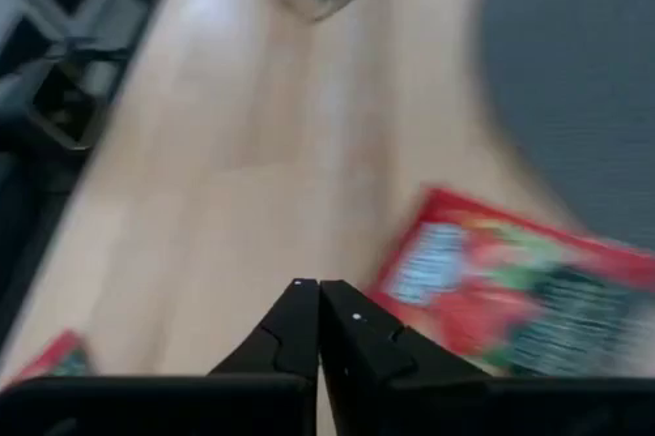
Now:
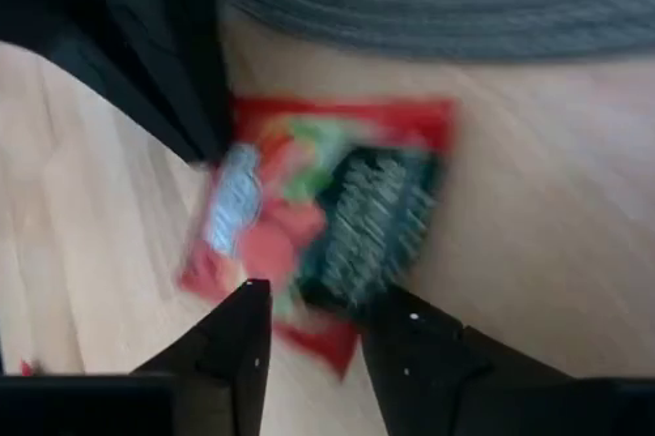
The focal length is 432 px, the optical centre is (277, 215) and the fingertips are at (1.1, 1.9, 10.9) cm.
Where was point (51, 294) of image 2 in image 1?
[149, 289]
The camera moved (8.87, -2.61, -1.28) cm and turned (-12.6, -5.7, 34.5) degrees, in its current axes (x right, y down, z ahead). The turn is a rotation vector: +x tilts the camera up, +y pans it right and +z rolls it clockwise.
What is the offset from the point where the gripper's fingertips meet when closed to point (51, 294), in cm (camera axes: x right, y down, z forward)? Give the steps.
In image 1: (149, 289)
Lens distortion: small
With the camera's turn undone = (149, 289) rotated by (12.6, 5.7, -34.5) degrees = (229, 242)
Shift in x = 229 - 51 = 178 px
Pixels from centre = 229 - 277 = -48 px
Depth = (focal length * move right - pixels from centre * move ahead) / shift = (432 * 8.87 - (-48) * (-1.28)) / 178 = (3831.84 - 61.44) / 178 = 3770.4 / 178 = 21.2 cm
Right of the camera = (x - centre x) * depth / focal length = (51 - 277) * 21.2 / 432 = -11.1 cm
Down from the camera = (y - centre y) * depth / focal length = (294 - 215) * 21.2 / 432 = 3.9 cm
From the fingertips = (right, down, depth) - fingertips = (-11.1, 3.9, 21.2) - (1.1, 1.9, 10.9) = (-12.2, 2.0, 10.3) cm
Would the fingertips close on that exact spot? no
